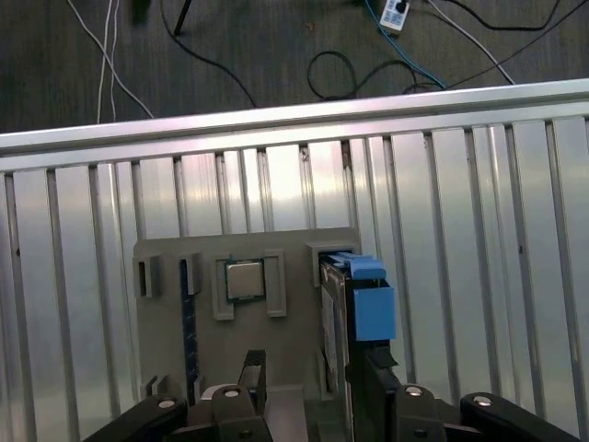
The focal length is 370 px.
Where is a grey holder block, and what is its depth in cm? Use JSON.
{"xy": [272, 257], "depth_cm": 32.7}
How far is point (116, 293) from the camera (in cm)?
34.2
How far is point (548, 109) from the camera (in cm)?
34.9
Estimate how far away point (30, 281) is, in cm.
34.0
